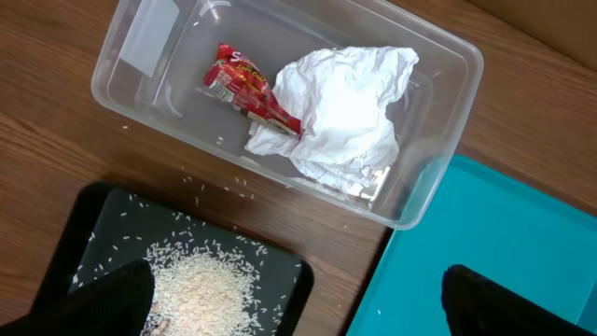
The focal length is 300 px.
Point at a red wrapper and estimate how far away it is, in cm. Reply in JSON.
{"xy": [235, 79], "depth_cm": 34.4}
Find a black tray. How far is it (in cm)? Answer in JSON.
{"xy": [147, 222], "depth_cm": 35.8}
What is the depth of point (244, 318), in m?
0.370
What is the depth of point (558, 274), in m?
0.402
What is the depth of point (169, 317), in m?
0.363
